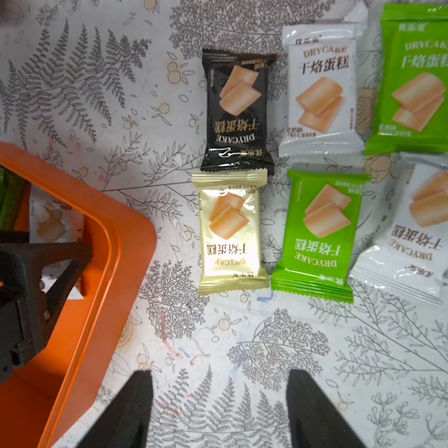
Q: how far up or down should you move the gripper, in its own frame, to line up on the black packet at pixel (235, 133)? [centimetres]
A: up by 5.7 centimetres
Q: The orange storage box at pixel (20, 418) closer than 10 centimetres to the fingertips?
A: nope
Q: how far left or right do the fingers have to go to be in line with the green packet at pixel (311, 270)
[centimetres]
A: right by 6.1 centimetres
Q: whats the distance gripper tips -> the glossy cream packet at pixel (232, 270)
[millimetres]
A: roughly 107 millimetres
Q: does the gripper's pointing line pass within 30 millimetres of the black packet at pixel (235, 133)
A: nope
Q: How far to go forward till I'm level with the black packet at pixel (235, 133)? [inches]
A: roughly 5.4 inches
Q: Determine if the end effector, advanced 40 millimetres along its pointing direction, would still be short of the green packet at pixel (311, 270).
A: yep
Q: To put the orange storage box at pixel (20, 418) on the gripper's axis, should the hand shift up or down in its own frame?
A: down
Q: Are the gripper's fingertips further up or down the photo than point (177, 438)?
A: up
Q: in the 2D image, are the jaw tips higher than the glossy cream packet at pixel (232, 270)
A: nope
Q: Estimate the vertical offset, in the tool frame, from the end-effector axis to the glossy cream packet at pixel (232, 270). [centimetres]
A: down by 2.7 centimetres
